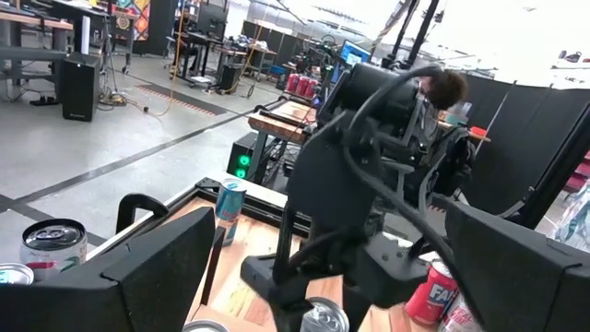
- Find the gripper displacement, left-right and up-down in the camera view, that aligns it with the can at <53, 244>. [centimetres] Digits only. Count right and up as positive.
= [-26.8, -12.7]
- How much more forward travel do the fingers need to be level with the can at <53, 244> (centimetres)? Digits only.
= 16.9
